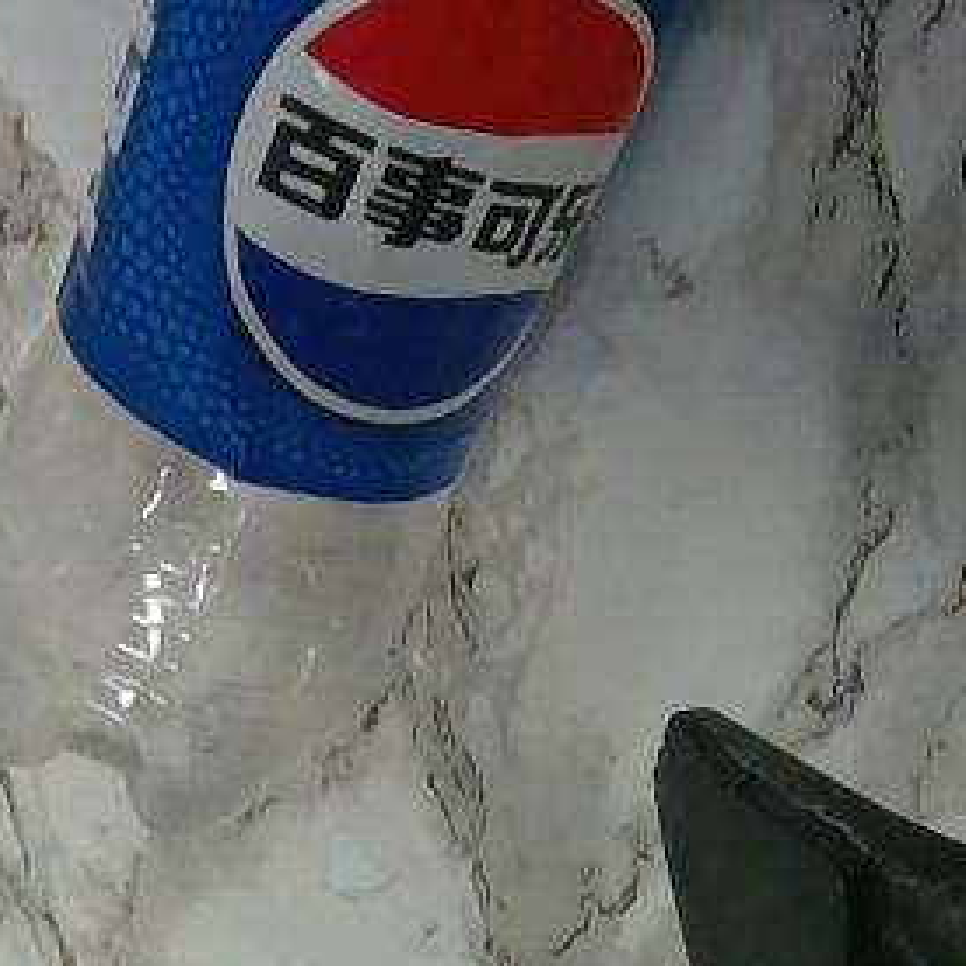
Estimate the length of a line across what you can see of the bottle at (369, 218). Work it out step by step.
Physical size ≈ 5.2 cm
Edges: (122, 101), (539, 299)
Apparent size = √((539 − 122)² + (299 − 101)²) = 462 px
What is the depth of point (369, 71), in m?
0.132
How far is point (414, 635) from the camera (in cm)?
22.4
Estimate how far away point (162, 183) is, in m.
0.149
